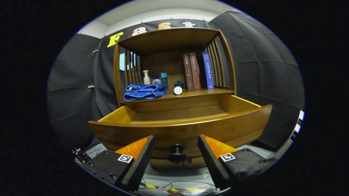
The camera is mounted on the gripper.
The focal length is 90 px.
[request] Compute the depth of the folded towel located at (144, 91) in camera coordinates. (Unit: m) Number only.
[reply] 0.358
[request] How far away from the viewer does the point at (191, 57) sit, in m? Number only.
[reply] 0.471
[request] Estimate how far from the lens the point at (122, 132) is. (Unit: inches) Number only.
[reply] 5.5
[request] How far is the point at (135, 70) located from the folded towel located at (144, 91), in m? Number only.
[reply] 0.321
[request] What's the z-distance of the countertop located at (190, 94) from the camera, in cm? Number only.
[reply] 37.5
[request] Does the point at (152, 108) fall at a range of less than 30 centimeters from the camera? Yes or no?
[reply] no
